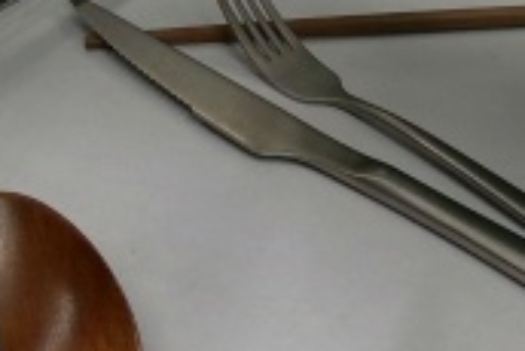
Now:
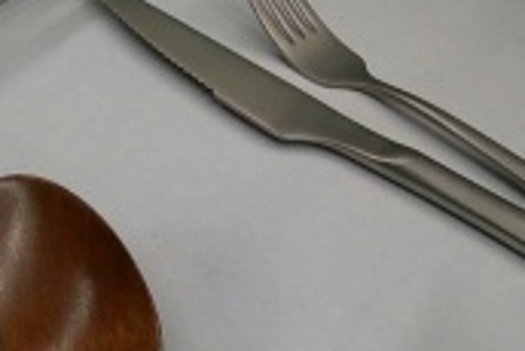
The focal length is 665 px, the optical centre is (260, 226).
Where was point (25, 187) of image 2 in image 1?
[6, 203]
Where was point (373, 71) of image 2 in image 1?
[348, 87]
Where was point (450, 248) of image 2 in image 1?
[423, 260]
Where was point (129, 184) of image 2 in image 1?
[109, 200]
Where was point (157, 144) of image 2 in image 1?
[136, 160]
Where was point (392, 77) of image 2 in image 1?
[366, 93]
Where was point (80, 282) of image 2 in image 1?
[61, 297]
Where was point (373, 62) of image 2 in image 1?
[348, 78]
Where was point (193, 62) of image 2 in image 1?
[172, 79]
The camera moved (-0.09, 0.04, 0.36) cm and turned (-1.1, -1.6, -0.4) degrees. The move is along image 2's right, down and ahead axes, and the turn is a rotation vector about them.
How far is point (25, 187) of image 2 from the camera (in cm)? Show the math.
Match in image 1: (6, 203)
Lens distortion: small
Without the rotation = (6, 203) rotated by (1.1, 1.6, 0.4) degrees = (27, 189)
Shift in x = 27 - 25 = 2 px, too small to triangulate
Depth by eye ≈ 14.7 cm
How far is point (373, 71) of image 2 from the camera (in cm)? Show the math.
Match in image 1: (348, 87)
Lens distortion: small
Without the rotation = (348, 87) rotated by (1.1, 1.6, 0.4) degrees = (368, 74)
Shift in x = 368 - 373 = -5 px, too small to triangulate
Depth by eye ≈ 22.3 cm
